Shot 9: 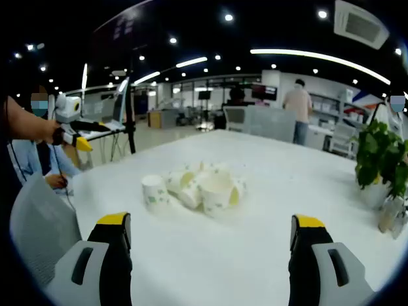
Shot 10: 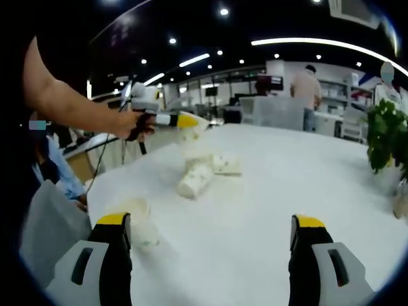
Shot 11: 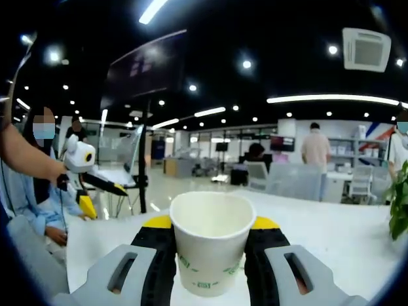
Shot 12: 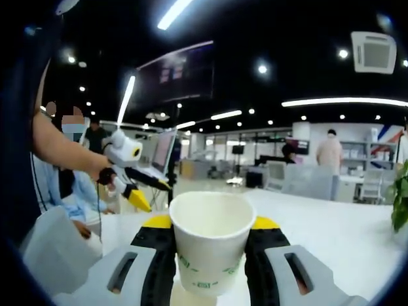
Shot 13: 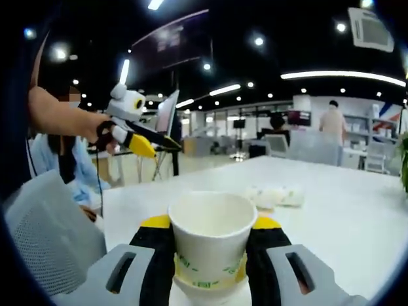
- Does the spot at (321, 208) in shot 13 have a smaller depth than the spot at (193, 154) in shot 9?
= Yes.
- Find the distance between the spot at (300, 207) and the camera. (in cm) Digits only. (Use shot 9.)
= 29.5
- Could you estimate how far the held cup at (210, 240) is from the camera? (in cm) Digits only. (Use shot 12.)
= 6.2
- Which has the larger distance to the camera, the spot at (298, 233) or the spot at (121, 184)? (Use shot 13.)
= spot at (121, 184)
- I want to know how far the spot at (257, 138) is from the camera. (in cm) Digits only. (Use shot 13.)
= 489.8
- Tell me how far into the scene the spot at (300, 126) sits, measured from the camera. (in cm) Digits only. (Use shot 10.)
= 86.7
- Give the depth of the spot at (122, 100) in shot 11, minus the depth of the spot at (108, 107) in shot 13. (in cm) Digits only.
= 33.8
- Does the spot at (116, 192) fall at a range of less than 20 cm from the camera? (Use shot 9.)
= No.
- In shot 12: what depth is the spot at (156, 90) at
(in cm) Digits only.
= 69.8
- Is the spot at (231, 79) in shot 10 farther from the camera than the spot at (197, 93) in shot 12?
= Yes.
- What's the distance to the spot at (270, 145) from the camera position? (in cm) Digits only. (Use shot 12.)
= 521.2
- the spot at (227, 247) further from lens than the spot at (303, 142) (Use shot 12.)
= No.
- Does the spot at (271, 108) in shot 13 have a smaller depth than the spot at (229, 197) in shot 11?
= No.
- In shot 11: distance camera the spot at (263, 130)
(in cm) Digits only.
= 522.4
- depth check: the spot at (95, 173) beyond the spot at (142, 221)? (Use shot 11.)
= No.
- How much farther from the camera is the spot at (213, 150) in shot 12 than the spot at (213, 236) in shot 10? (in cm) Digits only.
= 560.2
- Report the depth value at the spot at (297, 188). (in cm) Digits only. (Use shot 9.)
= 38.2
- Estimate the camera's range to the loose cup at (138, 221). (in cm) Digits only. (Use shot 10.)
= 16.7
